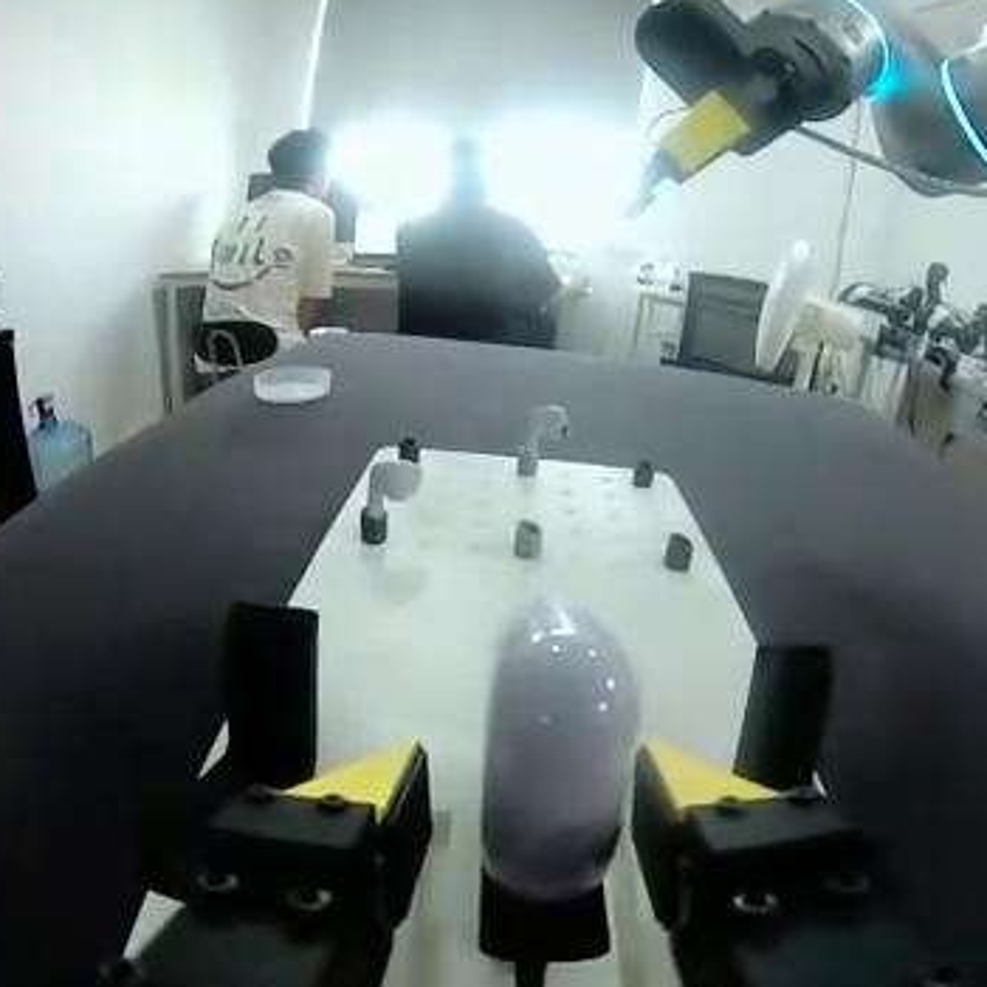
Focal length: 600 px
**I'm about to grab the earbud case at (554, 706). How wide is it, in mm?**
23 mm

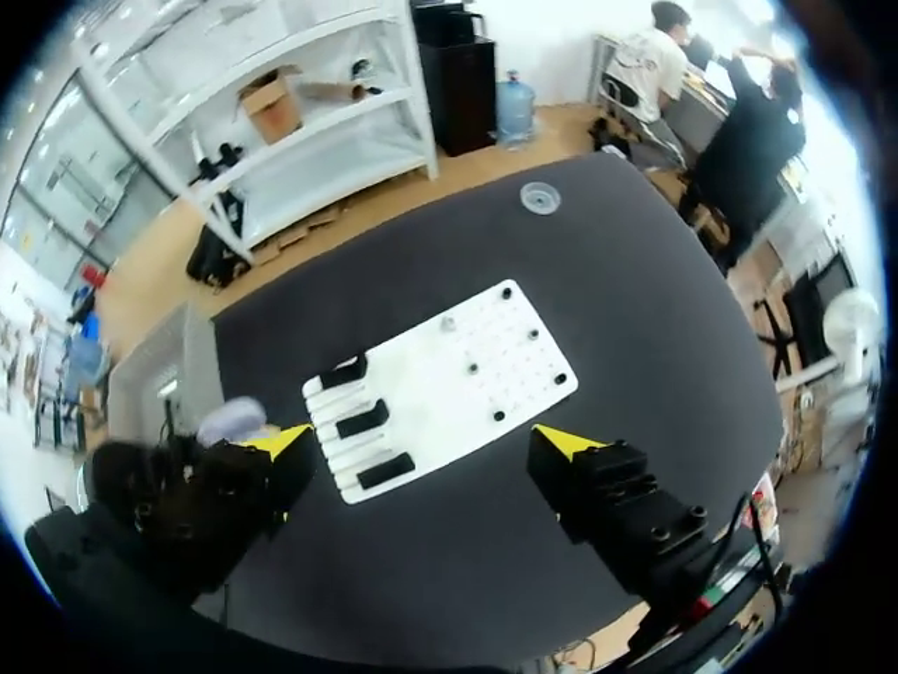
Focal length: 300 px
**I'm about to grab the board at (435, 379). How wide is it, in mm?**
159 mm

